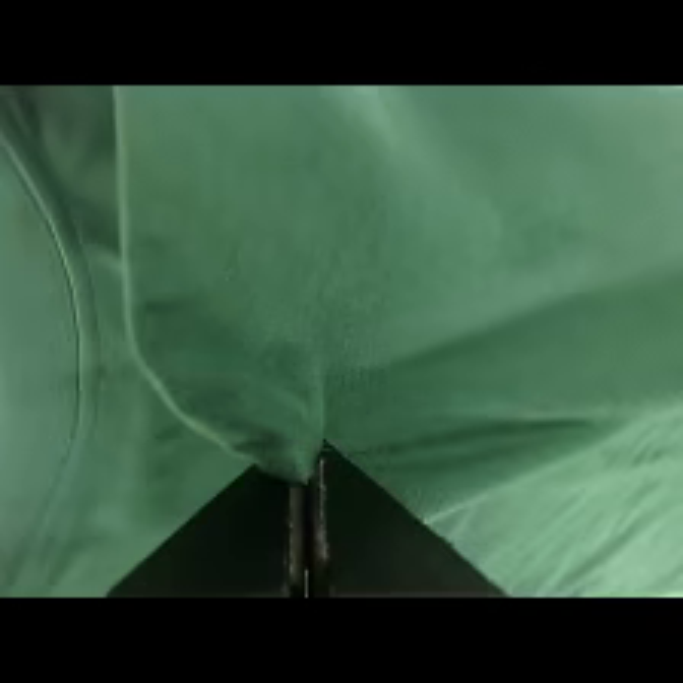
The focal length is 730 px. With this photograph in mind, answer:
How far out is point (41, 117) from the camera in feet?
0.521
